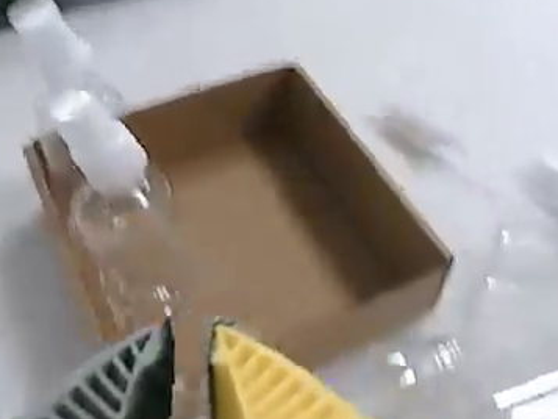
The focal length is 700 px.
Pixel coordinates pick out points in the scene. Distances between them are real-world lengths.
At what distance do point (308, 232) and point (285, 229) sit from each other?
12 mm

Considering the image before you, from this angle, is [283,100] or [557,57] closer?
[283,100]

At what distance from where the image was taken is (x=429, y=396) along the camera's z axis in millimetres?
322

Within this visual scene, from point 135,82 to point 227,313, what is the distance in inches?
7.17

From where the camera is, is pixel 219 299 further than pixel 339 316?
Yes

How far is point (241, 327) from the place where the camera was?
335mm

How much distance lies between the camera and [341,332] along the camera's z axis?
30.8 cm

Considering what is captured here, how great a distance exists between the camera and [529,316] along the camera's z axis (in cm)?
34.8

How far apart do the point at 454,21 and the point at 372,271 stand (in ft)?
0.732

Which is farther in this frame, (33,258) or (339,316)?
(33,258)

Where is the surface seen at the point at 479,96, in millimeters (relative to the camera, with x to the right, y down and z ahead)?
(123, -70, 445)

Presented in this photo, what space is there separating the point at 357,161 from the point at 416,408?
0.118 meters

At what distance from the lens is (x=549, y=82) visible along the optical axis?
454mm

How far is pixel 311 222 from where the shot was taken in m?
0.374

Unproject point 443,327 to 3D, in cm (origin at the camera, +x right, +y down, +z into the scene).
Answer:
(7.7, 5.6, 34.4)

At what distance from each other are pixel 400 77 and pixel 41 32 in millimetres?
254

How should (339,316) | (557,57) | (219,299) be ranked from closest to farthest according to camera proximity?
1. (339,316)
2. (219,299)
3. (557,57)

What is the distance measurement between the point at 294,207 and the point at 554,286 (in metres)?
0.133

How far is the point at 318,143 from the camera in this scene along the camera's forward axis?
1.262ft

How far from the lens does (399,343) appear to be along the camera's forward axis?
33.7 cm

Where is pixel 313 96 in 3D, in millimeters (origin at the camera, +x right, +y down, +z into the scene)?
(18, -59, 370)

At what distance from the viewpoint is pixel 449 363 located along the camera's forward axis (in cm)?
33.2

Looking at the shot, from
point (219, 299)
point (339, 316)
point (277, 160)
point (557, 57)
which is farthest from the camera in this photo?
point (557, 57)
